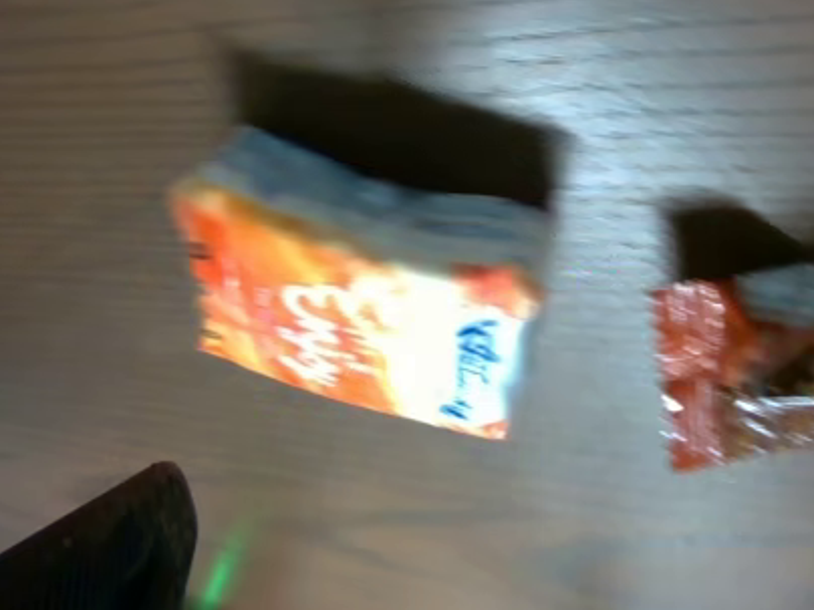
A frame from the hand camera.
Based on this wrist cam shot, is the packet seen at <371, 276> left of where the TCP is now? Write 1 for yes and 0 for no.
1
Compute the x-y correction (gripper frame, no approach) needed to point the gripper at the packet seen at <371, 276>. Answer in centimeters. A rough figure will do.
2 centimeters left, 2 centimeters up.
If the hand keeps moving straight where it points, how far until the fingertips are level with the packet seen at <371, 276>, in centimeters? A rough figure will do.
3 centimeters forward.
